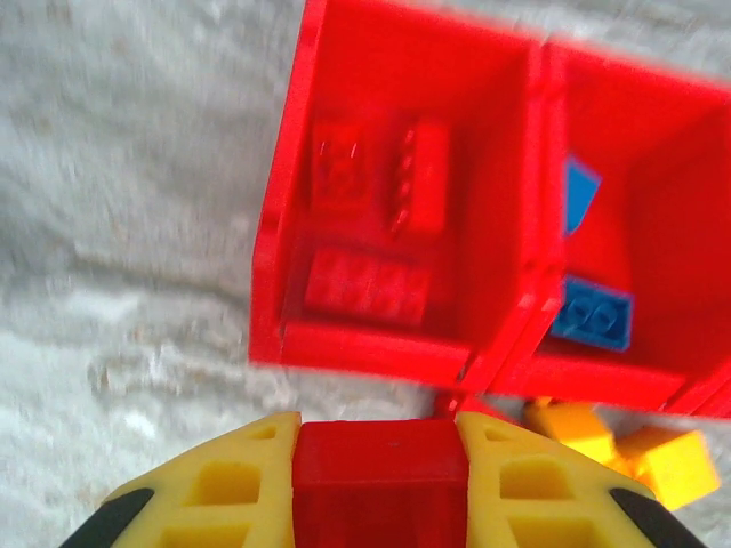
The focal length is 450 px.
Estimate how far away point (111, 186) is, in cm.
24.6
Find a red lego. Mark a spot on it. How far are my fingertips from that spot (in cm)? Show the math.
Where the fingertips would meet: at (377, 443), depth ≈ 9.3 cm
Red lego: at (379, 490), depth ≈ 6.7 cm
Forward = object depth - fingertip depth = 6.7 - 9.3 = -2.6 cm
Right of the fingertips ≈ 0.0 cm
Down from the fingertips ≈ -0.2 cm
Total distance = √(forward² + right² + down²) = √((-2.6)² + 0.0² + (-0.2)²) = 2.6 cm
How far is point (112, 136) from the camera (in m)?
0.25
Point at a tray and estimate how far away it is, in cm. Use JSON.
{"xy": [354, 352], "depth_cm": 20.8}
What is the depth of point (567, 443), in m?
0.23
